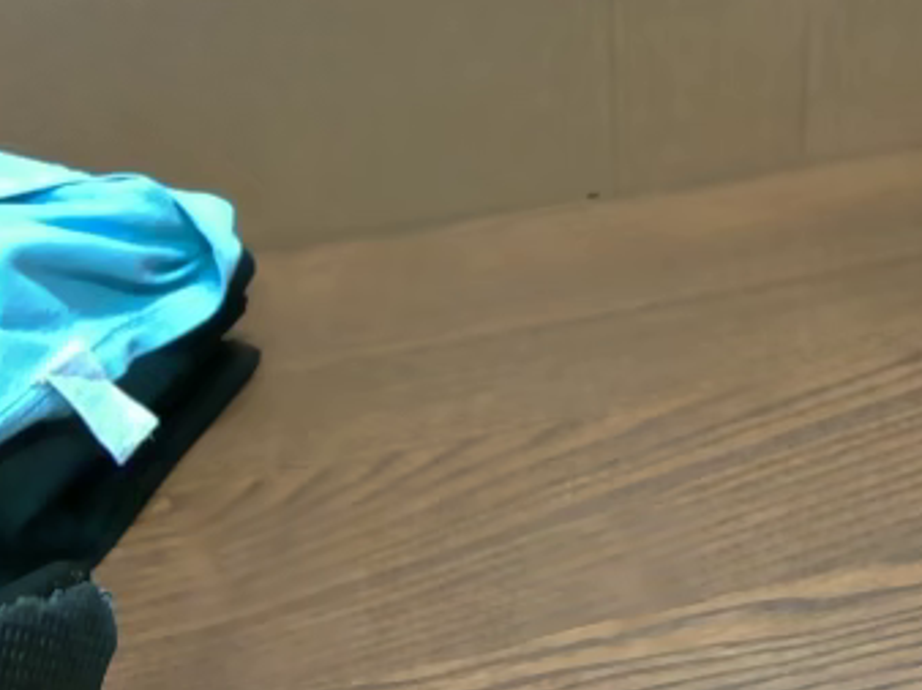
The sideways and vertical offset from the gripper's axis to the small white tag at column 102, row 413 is 7 inches to the left and 5 inches down.
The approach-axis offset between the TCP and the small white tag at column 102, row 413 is 9 inches.
